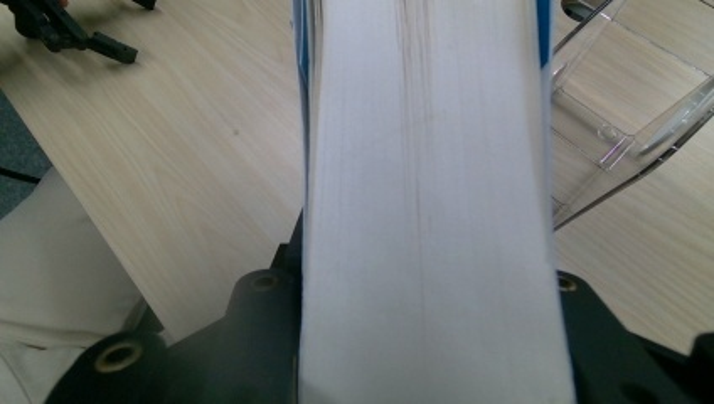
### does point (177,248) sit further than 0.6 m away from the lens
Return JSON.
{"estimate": false}

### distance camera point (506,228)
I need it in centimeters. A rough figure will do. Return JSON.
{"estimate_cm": 7}

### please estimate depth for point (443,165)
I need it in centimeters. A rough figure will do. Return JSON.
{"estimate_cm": 7}

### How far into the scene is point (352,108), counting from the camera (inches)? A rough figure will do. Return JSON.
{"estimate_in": 3}

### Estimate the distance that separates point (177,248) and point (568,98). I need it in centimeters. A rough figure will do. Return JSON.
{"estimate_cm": 39}

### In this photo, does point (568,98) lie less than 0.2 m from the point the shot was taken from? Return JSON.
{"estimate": false}

